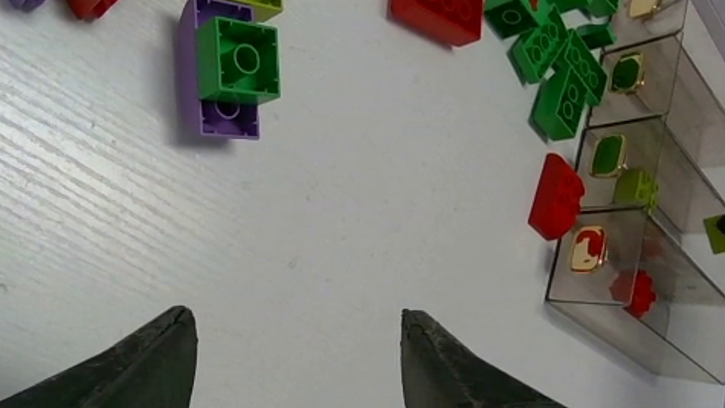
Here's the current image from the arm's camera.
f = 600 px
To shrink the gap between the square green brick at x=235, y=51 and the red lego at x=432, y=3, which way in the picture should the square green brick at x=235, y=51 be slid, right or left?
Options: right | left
right

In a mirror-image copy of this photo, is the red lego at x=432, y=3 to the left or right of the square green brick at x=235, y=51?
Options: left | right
left

